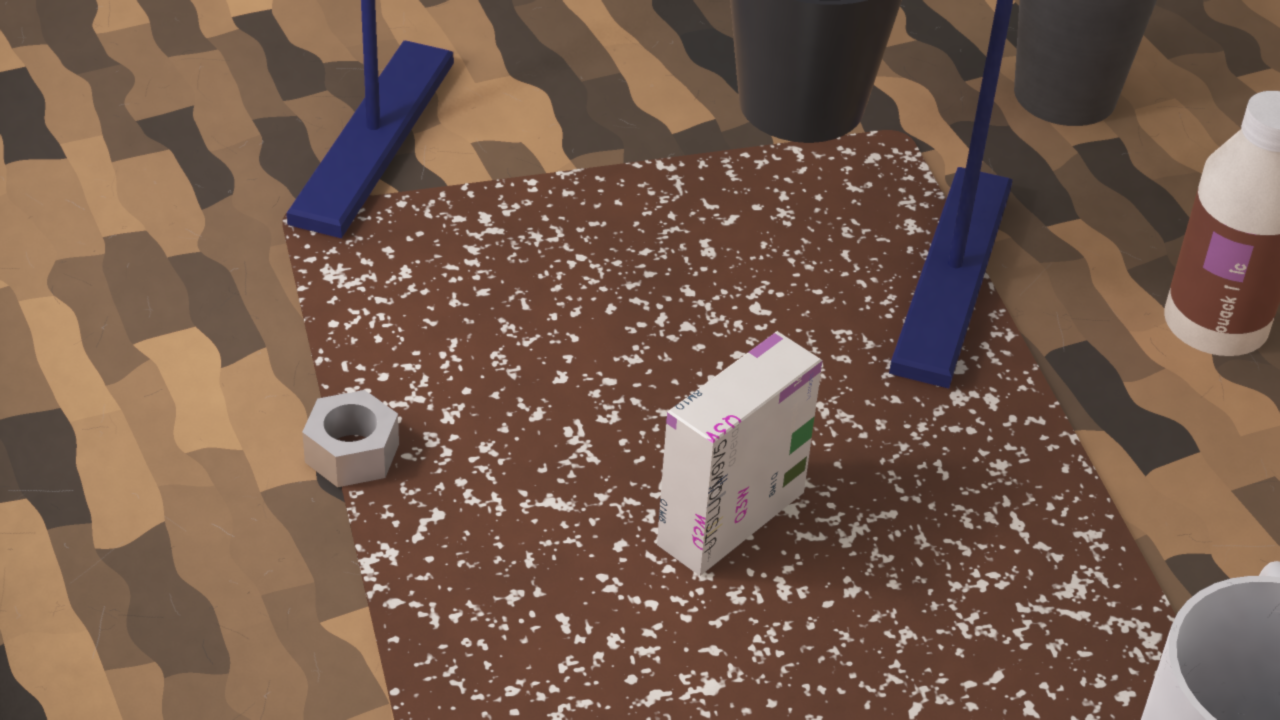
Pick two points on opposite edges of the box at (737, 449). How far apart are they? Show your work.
Real span ≈ 9.0 cm
Edges: (659, 513), (818, 385)
Span in the image = √((818 - 659)² + (513 - 385)²) = 204 px
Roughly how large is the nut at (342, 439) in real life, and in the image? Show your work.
Real span ≈ 4.3 cm
Edges: (304, 447), (398, 429)
Span in the image = √((398 - 304)² + (447 - 429)²) = 96 px
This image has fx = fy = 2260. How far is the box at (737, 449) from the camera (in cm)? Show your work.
Distance = focal length × real span / span in the image = 2260 × 9.0 / 204 = 99.7 cm
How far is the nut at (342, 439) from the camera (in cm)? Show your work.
Distance = focal length × real span / span in the image = 2260 × 4.3 / 96 = 101.2 cm
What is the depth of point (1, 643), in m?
0.960
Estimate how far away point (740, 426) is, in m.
0.956
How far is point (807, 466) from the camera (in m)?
1.030
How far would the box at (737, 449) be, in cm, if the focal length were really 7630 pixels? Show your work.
Distance = focal length × real span / span in the image = 7630 × 9.0 / 204 = 336.6 cm
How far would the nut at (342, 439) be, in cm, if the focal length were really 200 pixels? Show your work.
Distance = focal length × real span / span in the image = 200 × 4.3 / 96 = 9.0 cm
